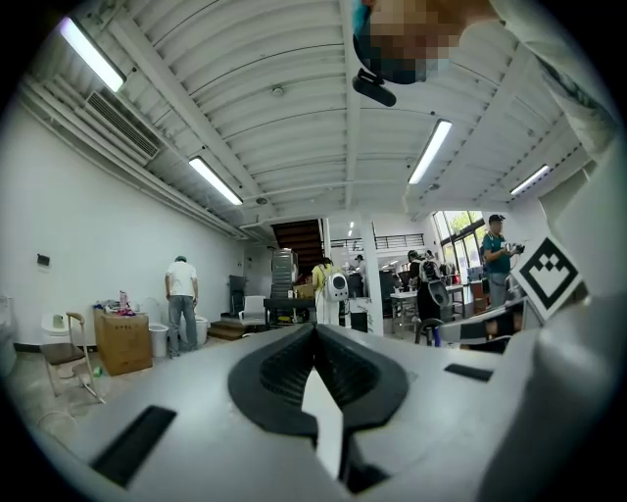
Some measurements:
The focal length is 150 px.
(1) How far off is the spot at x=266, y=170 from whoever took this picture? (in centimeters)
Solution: 224.1 cm
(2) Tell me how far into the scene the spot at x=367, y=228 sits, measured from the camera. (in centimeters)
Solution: 312.7 cm
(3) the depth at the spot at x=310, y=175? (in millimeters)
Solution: 2428 mm
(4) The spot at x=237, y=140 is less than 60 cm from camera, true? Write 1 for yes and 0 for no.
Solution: 0
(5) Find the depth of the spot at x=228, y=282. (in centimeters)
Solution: 383.2 cm
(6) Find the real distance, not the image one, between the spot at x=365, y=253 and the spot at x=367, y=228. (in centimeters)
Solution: 56.7 cm
